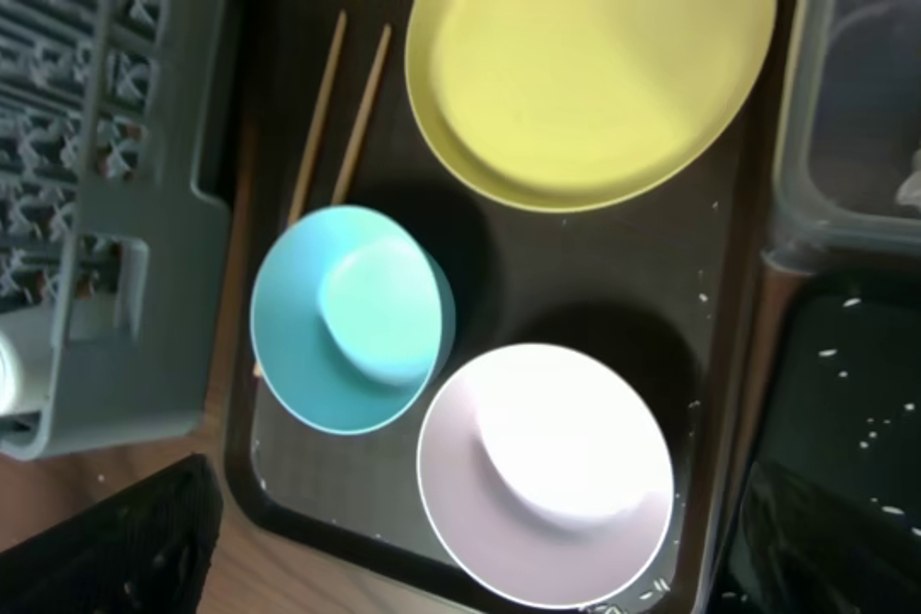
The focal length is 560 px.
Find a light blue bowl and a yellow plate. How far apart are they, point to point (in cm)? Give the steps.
Light blue bowl: at (352, 295), depth ~ 34.0 cm
Yellow plate: at (575, 94), depth ~ 29.2 cm
Offset in the image plane ~ 16.6 cm
Depth offset = 34.0 - 29.2 = 4.8 cm
Total distance = sqrt(offset in the image plane**2 + depth offset**2) = sqrt(16.6**2 + 4.8**2) = 17.3 cm
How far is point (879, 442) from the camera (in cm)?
24.1
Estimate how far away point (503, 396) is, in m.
0.289
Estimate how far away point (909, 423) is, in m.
0.237
